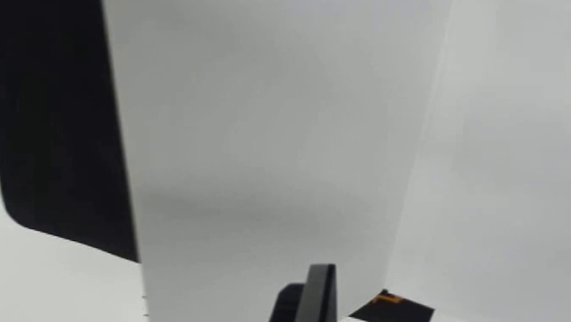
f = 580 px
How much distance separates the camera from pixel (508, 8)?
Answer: Its depth is about 11.5in.
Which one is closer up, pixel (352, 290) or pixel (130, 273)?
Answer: Pretty sure it's pixel (352, 290).
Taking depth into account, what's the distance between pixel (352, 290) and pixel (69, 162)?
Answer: I'd say 10.0in.
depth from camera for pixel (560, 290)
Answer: Roughly 14.1in from the viewpoint.
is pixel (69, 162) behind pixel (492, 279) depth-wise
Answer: Yes.
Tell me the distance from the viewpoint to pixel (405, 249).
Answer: Depth: 15.3in.
